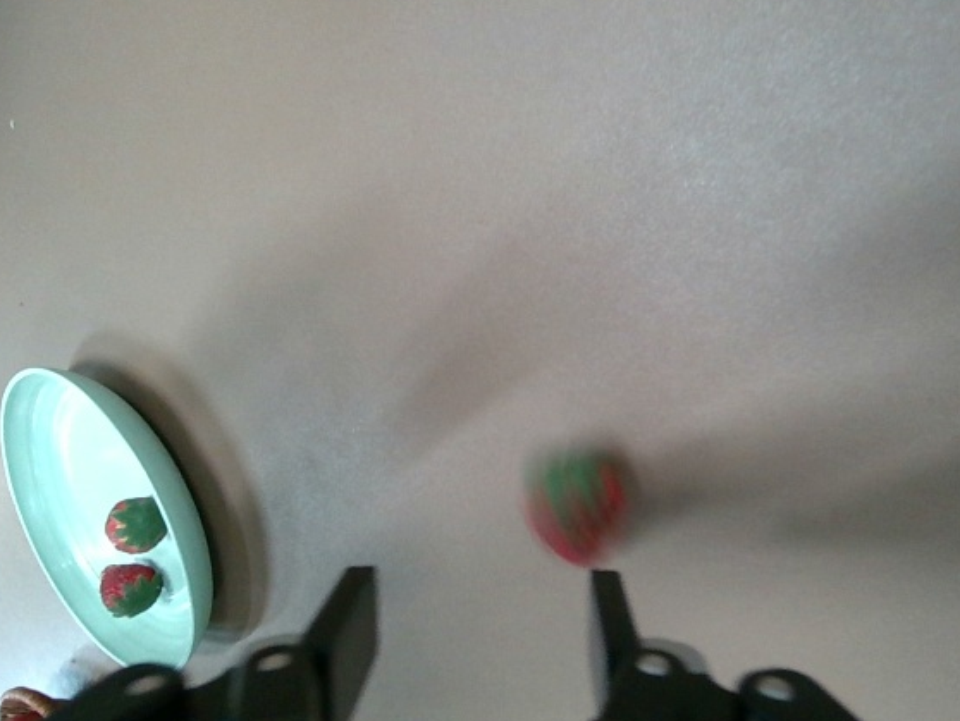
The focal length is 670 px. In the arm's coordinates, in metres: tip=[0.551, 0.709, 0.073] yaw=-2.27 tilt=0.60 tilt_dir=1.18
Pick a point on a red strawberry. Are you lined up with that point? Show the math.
Red strawberry: at (129, 587)
Spot straight below the gripper: (606, 494)
Gap right in the picture ≈ -0.292 m
Gap up in the picture ≈ -0.129 m
Picture right, in the arm's axes = (cos(yaw), sin(yaw)) = (cos(-2.27), sin(-2.27)) = (-0.644, -0.765)
Picture up, in the arm's axes = (-sin(yaw), cos(yaw)) = (0.765, -0.644)
Move = gap right × picture right + gap up × picture up = -0.292 × (-0.644, -0.765) + (-0.129) × (0.765, -0.644) = (0.089, 0.306) m
Goal = tip + move = (0.551, 0.709) + (0.089, 0.306) = (0.640, 1.015) m
Distance to move = √(0.089² + 0.306²) = 0.319 m
Lined up (within 0.02 m)? 0.319 ≥ 0.02, so no
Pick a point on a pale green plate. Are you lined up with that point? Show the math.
Pale green plate: at (83, 453)
Spot straight below the gripper: (606, 494)
Gap right in the picture ≈ -0.350 m
Gap up in the picture ≈ -0.063 m (measured parallel to the ground, though from here the point appears above the landing spot)
Picture right, in the arm's axes = (cos(yaw), sin(yaw)) = (cos(-2.27), sin(-2.27)) = (-0.644, -0.765)
Picture up, in the arm's axes = (-sin(yaw), cos(yaw)) = (0.765, -0.644)
Move = gap right × picture right + gap up × picture up = -0.350 × (-0.644, -0.765) + (-0.063) × (0.765, -0.644) = (0.177, 0.308) m
Goal = tip + move = (0.551, 0.709) + (0.177, 0.308) = (0.728, 1.017) m
Distance to move = √(0.177² + 0.308²) = 0.355 m
Lined up (within 0.02 m)? 0.355 ≥ 0.02, so no
